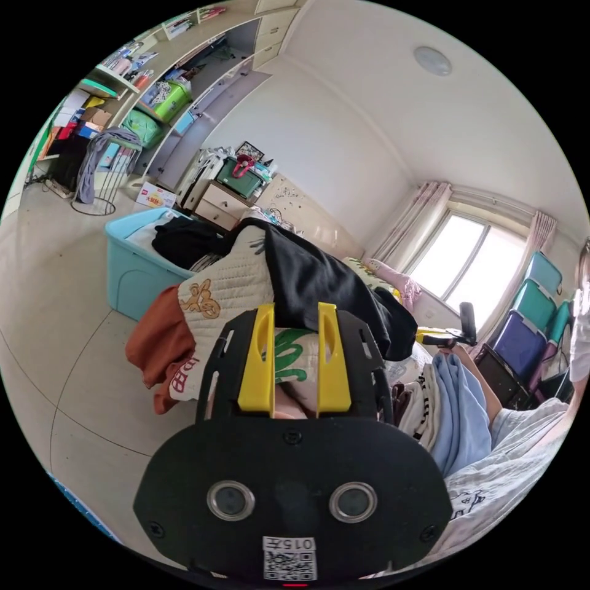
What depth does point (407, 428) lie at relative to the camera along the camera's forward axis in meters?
0.336

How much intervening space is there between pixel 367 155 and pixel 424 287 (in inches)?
109.68

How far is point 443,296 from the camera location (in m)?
2.198

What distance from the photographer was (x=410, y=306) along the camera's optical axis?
219.6 cm

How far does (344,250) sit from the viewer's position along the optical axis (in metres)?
3.474

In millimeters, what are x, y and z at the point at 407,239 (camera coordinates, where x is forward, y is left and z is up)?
(2751, -2043, 1153)

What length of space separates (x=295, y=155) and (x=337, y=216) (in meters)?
1.404

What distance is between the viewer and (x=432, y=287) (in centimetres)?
243.5

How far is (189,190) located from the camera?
1742mm

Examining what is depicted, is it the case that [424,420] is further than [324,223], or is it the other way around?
[324,223]

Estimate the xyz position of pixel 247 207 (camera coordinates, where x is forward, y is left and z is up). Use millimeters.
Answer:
(2006, 675, 1227)

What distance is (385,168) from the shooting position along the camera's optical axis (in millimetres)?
2721

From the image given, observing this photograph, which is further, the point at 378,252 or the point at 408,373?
the point at 378,252

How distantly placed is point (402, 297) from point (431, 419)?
2.101m

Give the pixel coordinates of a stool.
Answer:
[101, 166]

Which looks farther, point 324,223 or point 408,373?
point 324,223

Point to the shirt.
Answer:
(319, 282)

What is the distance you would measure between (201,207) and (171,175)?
116.0 cm

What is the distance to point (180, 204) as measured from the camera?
1.782m
